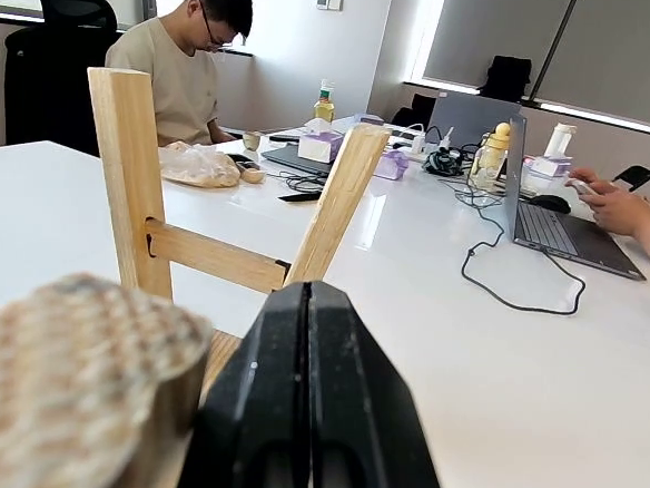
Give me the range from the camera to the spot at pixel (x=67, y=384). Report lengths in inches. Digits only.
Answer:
2.1
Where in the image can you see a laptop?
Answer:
(x=551, y=223)
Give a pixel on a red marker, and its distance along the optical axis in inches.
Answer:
Not in frame.
